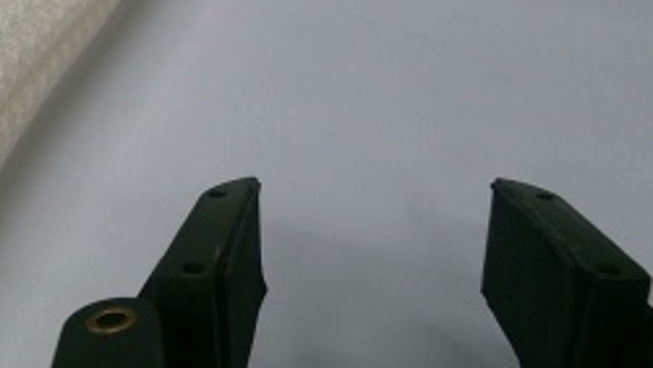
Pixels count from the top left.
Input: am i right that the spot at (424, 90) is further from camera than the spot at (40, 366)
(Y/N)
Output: Y
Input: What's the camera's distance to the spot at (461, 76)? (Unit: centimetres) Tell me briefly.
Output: About 16.5 cm.
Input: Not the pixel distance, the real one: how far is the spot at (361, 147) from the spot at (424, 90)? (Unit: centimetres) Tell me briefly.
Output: Around 2.8 cm, point to point.
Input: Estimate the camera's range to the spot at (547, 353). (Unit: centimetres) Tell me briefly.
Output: Maybe 7.6 cm.
